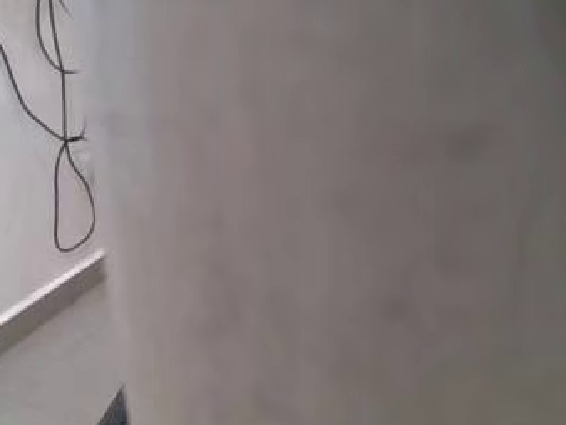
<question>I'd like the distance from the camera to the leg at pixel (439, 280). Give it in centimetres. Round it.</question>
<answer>5 cm</answer>
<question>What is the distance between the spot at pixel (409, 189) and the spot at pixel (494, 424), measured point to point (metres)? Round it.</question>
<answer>0.02 m</answer>
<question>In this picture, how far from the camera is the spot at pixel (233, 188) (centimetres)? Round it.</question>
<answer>5 cm</answer>
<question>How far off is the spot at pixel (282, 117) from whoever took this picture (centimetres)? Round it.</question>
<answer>5 cm</answer>
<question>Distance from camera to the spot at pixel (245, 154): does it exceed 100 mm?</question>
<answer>Nope</answer>
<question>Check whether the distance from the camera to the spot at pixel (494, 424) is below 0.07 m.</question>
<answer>Yep</answer>
